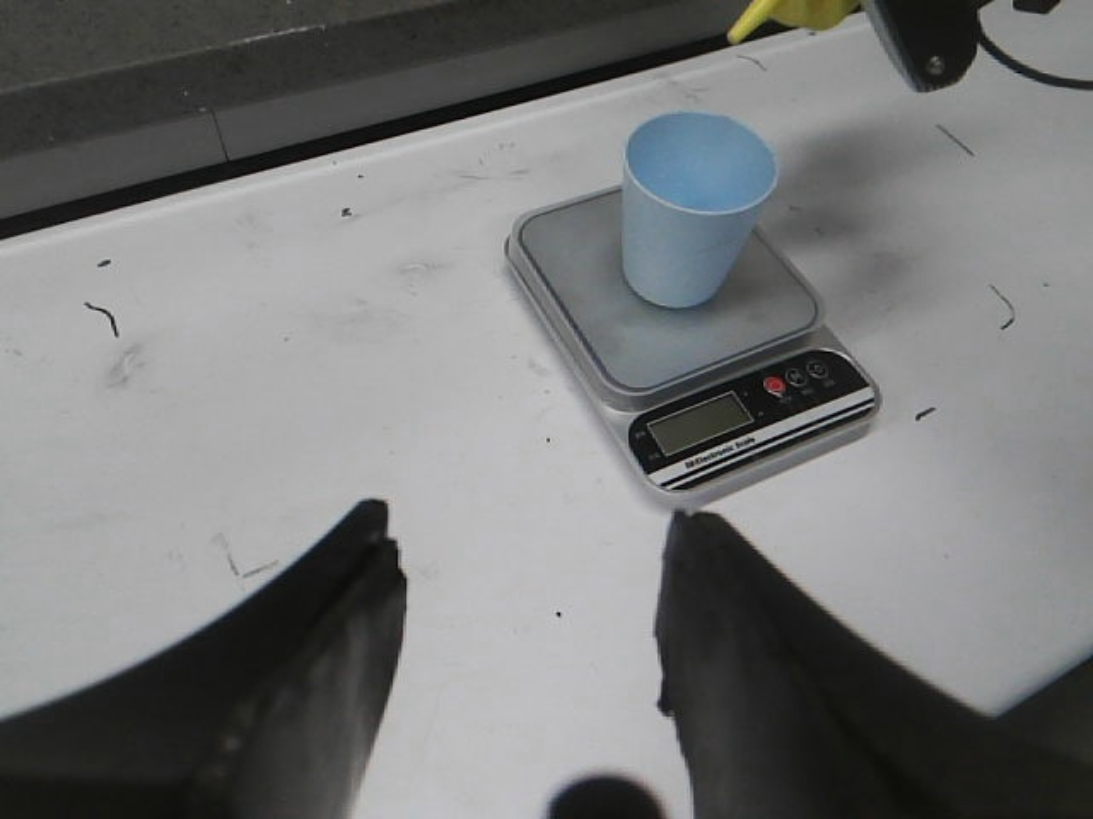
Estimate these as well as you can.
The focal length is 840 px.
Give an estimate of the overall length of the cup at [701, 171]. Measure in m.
0.099 m

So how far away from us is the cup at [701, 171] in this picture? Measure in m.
0.450 m

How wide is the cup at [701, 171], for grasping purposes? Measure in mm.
70 mm

